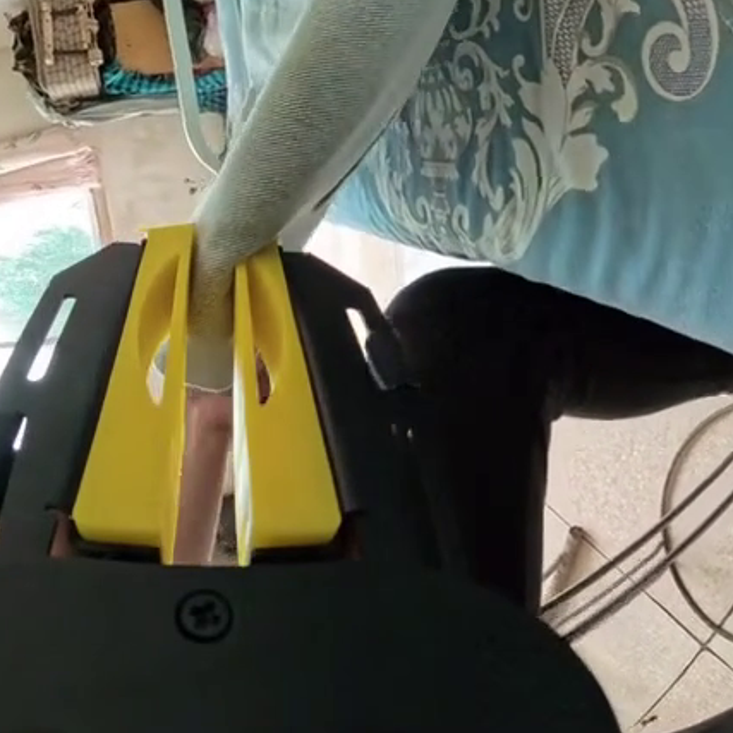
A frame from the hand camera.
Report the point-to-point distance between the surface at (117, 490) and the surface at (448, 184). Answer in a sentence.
I'd say 10.2 in.

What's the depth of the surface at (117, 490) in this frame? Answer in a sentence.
It's roughly 2.5 in from the lens.

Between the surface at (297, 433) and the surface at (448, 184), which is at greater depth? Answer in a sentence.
The surface at (448, 184) is further away.

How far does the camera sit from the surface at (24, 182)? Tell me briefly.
Maybe 77.5 in.

